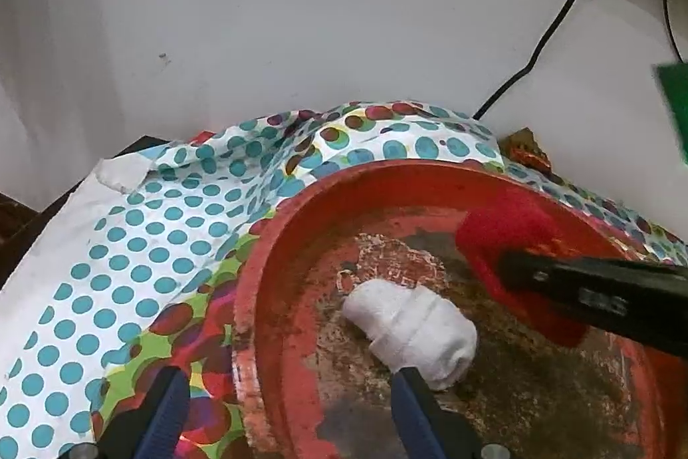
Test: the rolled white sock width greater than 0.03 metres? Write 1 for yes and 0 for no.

1

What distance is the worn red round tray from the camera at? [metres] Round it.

0.22 metres

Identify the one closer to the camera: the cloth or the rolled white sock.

the rolled white sock

